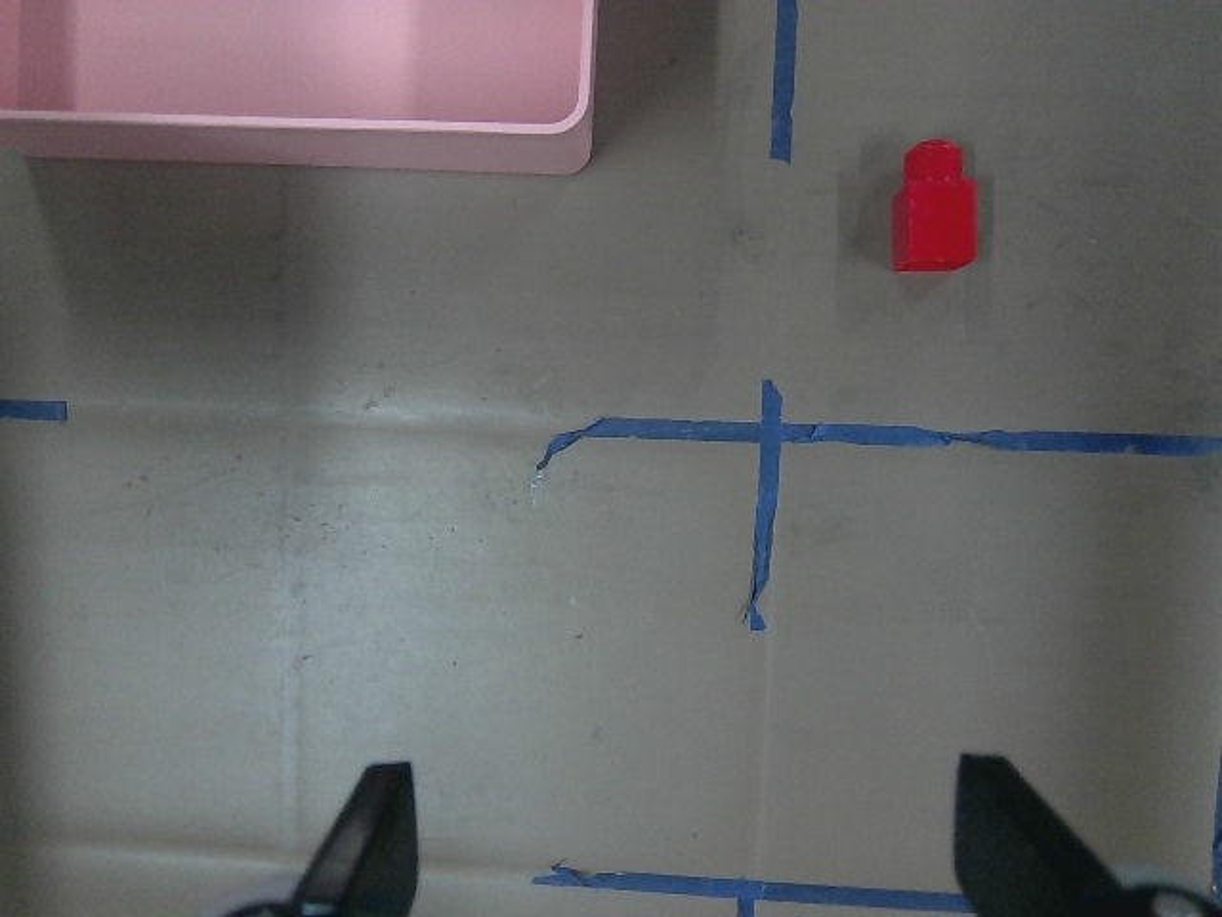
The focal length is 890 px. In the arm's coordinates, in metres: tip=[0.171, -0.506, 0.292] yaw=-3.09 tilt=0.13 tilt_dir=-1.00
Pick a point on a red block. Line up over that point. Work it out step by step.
Red block: pixel (936, 205)
Where the gripper would land: (678, 571)
Offset right in the image ~ 0.120 m
Offset up in the image ~ 0.172 m
Image right, in the arm's axes = (cos(yaw), sin(yaw)) = (cos(-3.09), sin(-3.09)) = (-0.999, -0.052)
Image up, in the arm's axes = (-sin(yaw), cos(yaw)) = (0.052, -0.999)
Move = offset right * image right + offset up * image up = 0.120 * (-0.999, -0.052) + 0.172 * (0.052, -0.999) = (-0.111, -0.178) m
Target = tip + move = (0.171, -0.506) + (-0.111, -0.178) = (0.060, -0.684) m
Distance to move = sqrt((-0.111)**2 + (-0.178)**2) = 0.210 m
Already lined up (within 0.02 m)? 0.210 >= 0.02, so no
